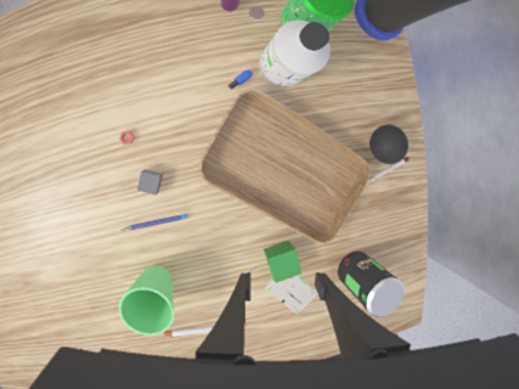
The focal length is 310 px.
To line the gripper up with the bottle at (295,52), it needs to move 3 cm to the right.
The cube at (282,261) is located 32 cm from the end effector's fingertips.
The plug at (241,79) lies roughly 35 cm from the fingertips.
